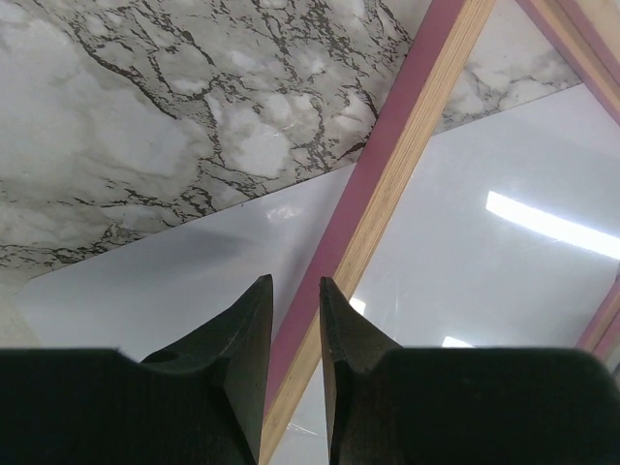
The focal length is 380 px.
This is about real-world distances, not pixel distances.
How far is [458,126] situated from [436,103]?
0.147ft

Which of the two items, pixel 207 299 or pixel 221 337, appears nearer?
pixel 221 337

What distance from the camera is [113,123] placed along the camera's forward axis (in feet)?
0.415

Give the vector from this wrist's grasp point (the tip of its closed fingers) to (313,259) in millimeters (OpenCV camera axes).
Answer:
(7, -8, 32)

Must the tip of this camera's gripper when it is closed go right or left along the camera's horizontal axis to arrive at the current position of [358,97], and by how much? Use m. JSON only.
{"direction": "right", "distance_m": 0.026}

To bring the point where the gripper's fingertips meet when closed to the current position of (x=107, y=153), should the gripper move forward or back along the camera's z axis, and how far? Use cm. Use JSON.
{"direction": "back", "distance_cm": 2.0}

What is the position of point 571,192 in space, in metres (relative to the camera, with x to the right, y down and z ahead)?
(0.179, -0.031, 0.261)

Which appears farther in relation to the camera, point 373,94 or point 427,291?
point 427,291

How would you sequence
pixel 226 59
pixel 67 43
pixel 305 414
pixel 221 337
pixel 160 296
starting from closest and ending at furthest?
pixel 221 337 < pixel 67 43 < pixel 226 59 < pixel 160 296 < pixel 305 414

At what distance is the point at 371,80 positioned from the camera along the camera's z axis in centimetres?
16.4

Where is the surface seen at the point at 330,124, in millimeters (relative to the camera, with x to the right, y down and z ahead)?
(8, -48, 162)

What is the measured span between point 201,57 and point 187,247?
0.233 feet

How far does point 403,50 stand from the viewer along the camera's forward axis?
0.165 meters

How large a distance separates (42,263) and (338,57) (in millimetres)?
135

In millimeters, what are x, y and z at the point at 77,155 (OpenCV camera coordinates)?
(-79, -27, 125)

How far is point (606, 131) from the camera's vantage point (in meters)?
0.255

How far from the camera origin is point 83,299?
14.2 centimetres

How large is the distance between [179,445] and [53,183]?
0.108 meters

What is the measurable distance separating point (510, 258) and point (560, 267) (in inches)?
2.59

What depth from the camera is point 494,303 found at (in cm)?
26.5

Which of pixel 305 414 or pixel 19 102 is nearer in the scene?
pixel 19 102

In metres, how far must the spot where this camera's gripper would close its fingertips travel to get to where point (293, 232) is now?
0.032

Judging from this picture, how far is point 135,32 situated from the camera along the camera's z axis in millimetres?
120

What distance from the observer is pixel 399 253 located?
0.208 m

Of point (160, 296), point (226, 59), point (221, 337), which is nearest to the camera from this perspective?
point (221, 337)

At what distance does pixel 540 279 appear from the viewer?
0.280 m

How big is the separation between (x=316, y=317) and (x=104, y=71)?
0.120 m
